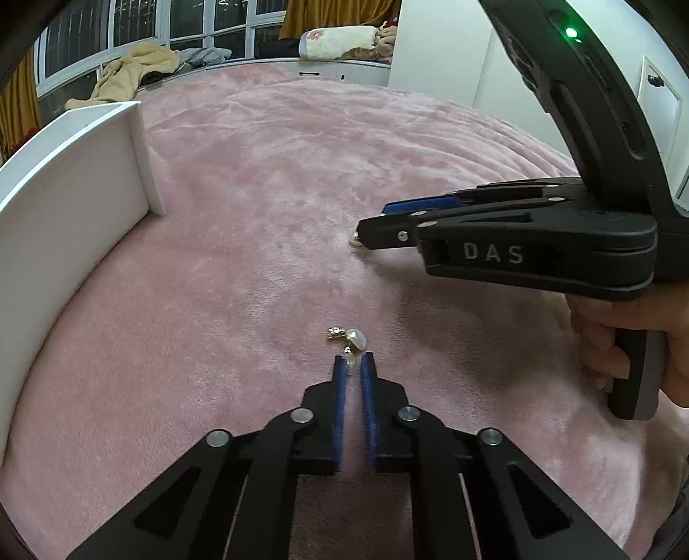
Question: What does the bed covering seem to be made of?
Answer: It seems to be made of a soft, plush fabric.

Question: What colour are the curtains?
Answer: The curtains are a golden brown colour.

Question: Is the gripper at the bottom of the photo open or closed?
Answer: It is nearly closed, with only a narrow gap between its tips.

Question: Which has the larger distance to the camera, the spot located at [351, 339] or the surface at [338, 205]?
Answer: My answer is the surface at [338, 205].

